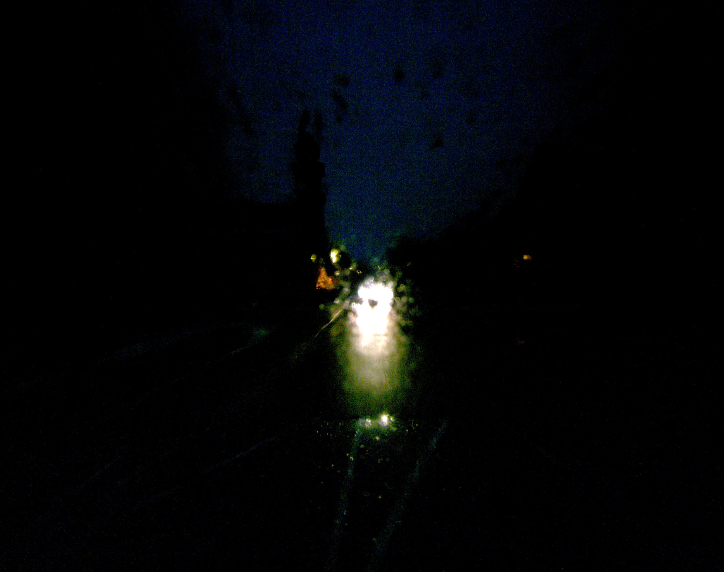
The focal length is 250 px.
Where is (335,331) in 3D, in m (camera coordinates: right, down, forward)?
(-1.05, 1.58, 9.53)

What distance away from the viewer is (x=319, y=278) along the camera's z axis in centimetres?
3755

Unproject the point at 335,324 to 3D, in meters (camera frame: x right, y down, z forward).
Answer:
(-1.21, 1.55, 10.95)

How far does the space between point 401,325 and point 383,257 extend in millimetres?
57282

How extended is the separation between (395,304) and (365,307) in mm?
3394

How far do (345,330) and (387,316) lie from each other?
4237 millimetres

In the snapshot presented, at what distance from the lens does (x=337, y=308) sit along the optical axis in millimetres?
17336

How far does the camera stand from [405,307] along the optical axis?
58.1 ft

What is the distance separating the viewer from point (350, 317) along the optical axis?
13.1 meters

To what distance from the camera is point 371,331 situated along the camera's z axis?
9.12 metres

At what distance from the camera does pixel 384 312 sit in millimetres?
15117

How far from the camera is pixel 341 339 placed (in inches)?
315

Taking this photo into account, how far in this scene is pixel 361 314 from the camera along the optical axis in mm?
14593

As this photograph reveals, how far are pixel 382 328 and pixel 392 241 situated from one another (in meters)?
58.3

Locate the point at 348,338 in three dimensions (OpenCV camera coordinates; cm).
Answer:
(-46, 160, 810)

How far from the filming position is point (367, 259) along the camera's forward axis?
34.6 metres
